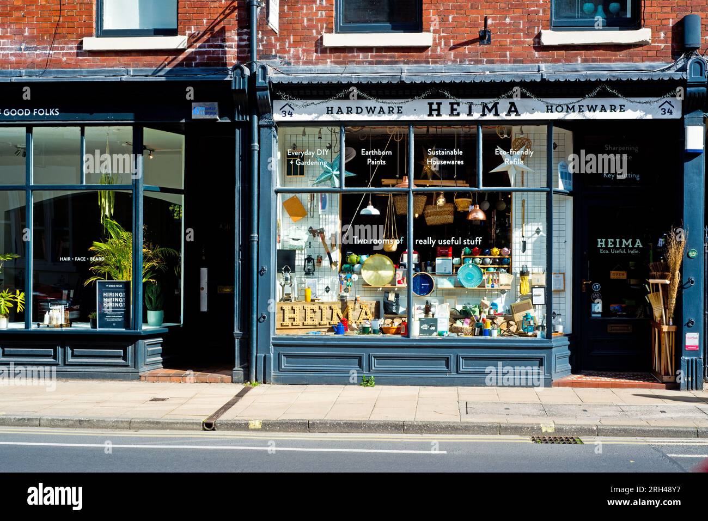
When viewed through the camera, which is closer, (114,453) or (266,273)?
(114,453)

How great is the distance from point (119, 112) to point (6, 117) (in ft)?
6.06

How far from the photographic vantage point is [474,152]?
36.5 ft

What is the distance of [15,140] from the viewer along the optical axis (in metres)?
11.6

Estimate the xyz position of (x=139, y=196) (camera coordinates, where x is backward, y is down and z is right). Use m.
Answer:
(-11.43, -1.02, -3.44)

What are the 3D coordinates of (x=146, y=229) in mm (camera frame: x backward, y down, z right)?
(-11883, -517, -3462)

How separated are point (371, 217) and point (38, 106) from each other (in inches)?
219

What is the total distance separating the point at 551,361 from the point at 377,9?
6111 mm

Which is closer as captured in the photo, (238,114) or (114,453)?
(114,453)

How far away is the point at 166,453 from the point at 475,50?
7.35 m

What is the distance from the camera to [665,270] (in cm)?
1073

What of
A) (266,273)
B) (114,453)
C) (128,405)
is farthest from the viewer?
(266,273)

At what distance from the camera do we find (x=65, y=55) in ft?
37.3

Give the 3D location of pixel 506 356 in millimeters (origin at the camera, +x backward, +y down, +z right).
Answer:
(-10844, 1458, 2315)

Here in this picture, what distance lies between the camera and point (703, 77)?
10.2 m

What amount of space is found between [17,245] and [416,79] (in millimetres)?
7052

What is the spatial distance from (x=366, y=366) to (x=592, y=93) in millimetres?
5302

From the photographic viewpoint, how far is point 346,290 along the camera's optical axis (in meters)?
11.5

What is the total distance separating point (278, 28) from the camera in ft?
36.4

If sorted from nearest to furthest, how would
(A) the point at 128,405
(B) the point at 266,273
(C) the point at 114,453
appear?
1. (C) the point at 114,453
2. (A) the point at 128,405
3. (B) the point at 266,273

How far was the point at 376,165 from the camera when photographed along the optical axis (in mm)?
11312

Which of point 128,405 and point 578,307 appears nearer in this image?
point 128,405

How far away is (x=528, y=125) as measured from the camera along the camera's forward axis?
1102 centimetres
